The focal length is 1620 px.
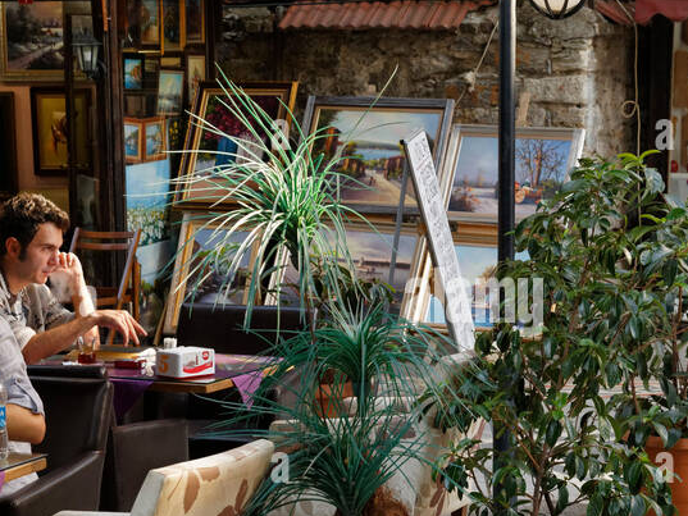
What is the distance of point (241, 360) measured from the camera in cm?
754

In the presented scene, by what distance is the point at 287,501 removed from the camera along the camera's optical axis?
4.64 metres

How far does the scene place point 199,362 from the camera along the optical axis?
706cm

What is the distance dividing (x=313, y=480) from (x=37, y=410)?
140 cm

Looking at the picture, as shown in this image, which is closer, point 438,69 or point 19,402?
point 19,402

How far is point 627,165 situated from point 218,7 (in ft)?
24.3

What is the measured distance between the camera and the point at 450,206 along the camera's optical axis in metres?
12.2

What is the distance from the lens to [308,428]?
15.3 ft

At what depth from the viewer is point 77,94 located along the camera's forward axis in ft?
44.4

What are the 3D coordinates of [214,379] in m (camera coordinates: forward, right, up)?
(7.00, -0.55, -0.52)

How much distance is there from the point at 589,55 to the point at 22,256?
6713 millimetres

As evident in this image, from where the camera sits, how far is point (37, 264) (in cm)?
729

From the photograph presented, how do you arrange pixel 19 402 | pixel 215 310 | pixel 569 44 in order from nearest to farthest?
1. pixel 19 402
2. pixel 215 310
3. pixel 569 44

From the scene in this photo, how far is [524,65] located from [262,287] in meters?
5.35

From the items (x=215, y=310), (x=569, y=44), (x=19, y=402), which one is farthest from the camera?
(x=569, y=44)

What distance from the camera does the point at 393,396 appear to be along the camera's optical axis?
194 inches

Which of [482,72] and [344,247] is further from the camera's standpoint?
[482,72]

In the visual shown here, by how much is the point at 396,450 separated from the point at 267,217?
5.56 feet

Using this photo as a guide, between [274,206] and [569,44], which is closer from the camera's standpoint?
[274,206]

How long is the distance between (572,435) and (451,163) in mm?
6251

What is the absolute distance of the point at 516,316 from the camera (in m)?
6.12

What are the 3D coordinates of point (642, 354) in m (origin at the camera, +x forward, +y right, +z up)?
(6.24, 1.16, -0.37)

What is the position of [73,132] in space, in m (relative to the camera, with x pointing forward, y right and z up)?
(12.83, -2.07, 0.96)
